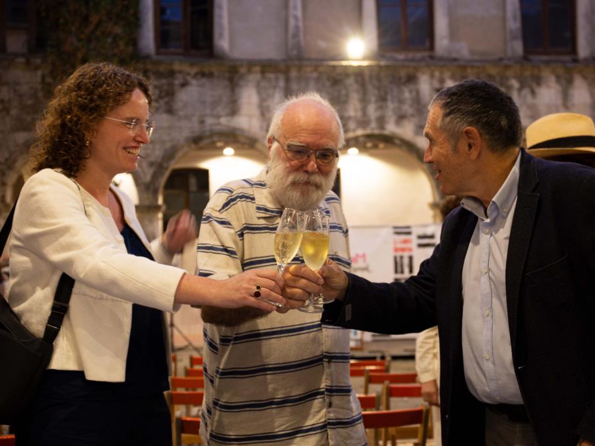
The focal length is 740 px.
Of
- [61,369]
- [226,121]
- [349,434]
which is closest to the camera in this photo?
[61,369]

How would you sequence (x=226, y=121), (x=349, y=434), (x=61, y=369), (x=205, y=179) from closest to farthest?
(x=61, y=369) < (x=349, y=434) < (x=226, y=121) < (x=205, y=179)

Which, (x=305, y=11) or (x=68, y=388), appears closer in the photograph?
(x=68, y=388)

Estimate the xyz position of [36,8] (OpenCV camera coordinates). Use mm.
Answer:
(-4755, -3910, 13525)

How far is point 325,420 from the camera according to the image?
2.57 meters

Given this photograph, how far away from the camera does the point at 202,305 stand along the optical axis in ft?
7.95

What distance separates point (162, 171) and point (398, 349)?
5354 mm

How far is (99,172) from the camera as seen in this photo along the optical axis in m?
2.43

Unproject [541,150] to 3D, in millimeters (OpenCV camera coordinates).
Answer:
(1135, -337, 3406)

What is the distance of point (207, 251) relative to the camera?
2564 millimetres

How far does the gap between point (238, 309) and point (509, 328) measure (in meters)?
0.88

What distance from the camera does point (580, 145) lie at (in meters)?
3.42

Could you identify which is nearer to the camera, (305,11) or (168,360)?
(168,360)

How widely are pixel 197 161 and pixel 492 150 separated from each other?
13.8 meters

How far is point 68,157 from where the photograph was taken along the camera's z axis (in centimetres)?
237

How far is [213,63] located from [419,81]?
3.83 metres

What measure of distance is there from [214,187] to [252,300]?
1397cm

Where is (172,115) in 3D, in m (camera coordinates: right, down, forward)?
(-2.28, -1.95, 13.45)

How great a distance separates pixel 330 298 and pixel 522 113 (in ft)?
40.0

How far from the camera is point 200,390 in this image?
596 cm

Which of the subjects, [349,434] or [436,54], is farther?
[436,54]

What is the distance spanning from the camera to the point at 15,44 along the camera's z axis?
44.4 ft

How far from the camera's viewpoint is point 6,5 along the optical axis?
1358cm
